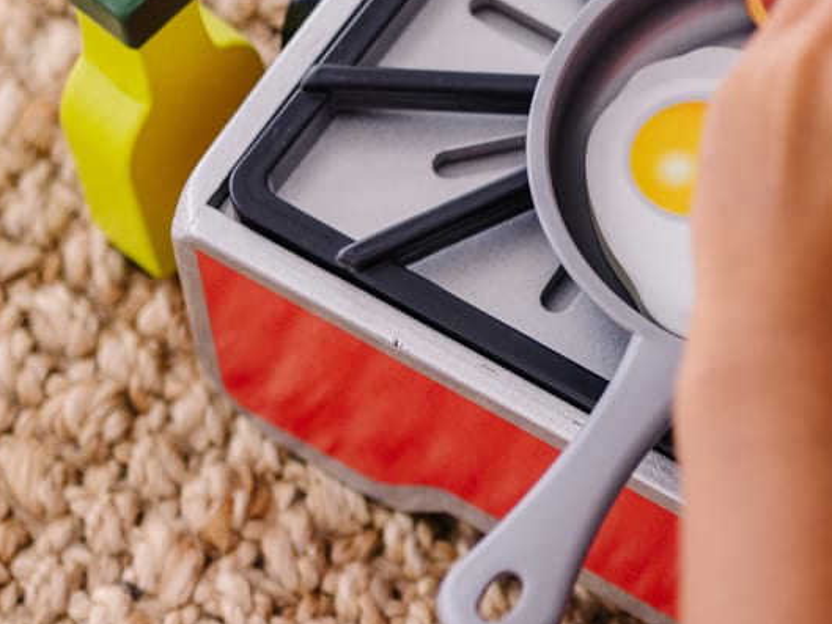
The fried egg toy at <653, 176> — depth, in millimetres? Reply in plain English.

Relative to the camera, the fried egg toy at <653, 176> sits at a depth of 984 millimetres.

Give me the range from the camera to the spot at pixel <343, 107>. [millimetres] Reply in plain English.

The distance between the camera and the spot at pixel <343, 107> comes out to 1011 millimetres.

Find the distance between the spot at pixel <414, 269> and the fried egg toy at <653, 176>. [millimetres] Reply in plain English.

Straight-line distance, the spot at pixel <414, 269> to the fried egg toy at <653, 176>: 65 millimetres.

